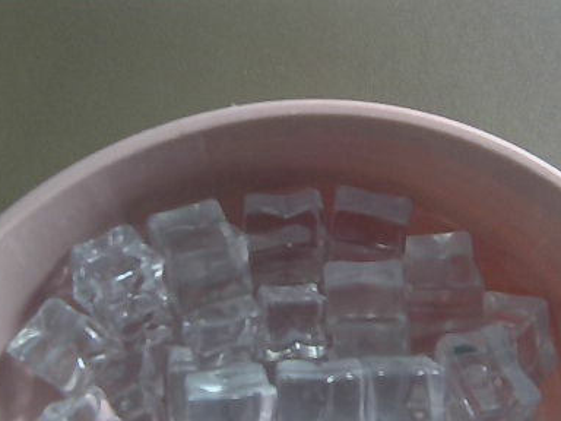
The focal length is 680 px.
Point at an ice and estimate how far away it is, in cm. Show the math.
Position in the image: (60, 345)
Opposite edges: (29, 321), (96, 371)
Apparent size = √((96 - 29)² + (371 - 321)²) = 84 px
Actual size ≈ 2.2 cm
Distance = focal length · actual size / apparent size = 680 · 2.2 / 84 = 17.8 cm
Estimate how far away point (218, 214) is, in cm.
19.3
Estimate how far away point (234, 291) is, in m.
0.190
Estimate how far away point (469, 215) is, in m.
0.190
